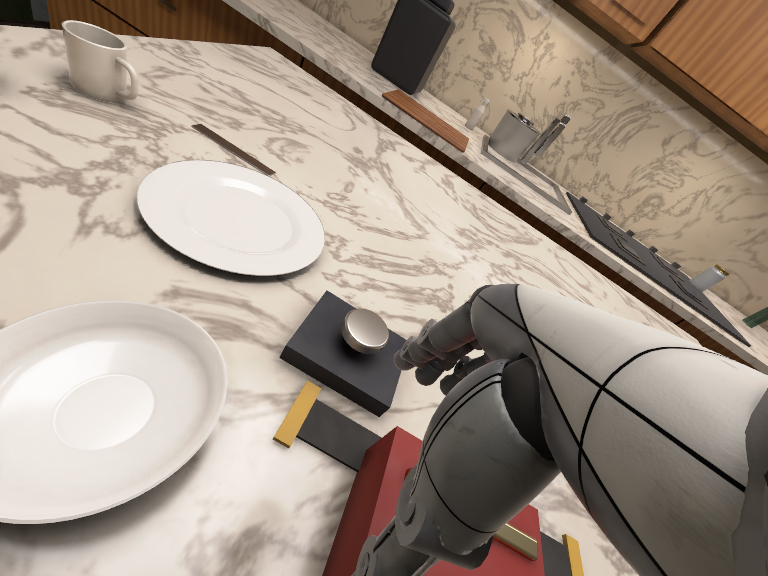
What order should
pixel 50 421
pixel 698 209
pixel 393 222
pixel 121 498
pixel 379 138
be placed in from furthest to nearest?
pixel 698 209 > pixel 379 138 > pixel 393 222 > pixel 50 421 > pixel 121 498

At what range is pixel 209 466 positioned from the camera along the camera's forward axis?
0.300 m

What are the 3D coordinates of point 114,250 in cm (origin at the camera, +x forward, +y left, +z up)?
(39.5, 33.1, 4.6)

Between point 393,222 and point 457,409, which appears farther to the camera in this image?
point 393,222

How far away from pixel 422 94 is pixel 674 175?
1.697 m

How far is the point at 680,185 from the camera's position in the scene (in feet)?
6.854

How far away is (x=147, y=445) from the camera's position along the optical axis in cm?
27.9

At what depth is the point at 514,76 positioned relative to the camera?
2013 mm

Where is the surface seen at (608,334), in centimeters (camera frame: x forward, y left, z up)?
(6.8, -4.8, -1.0)

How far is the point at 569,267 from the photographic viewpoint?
1243 mm

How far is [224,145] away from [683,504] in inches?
30.65

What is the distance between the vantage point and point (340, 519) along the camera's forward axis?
322mm

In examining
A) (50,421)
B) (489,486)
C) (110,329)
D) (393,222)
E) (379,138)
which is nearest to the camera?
(489,486)

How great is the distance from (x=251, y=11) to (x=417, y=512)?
1.872 m

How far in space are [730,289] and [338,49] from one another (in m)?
3.108

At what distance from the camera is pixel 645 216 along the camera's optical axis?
88.20 inches

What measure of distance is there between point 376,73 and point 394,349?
5.858 feet

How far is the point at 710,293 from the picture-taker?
7.611 feet

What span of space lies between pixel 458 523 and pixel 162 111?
824 millimetres

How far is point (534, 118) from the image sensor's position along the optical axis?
210.4cm

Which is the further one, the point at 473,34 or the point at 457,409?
the point at 473,34

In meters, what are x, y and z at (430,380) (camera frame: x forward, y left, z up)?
(0.215, -0.031, -0.062)
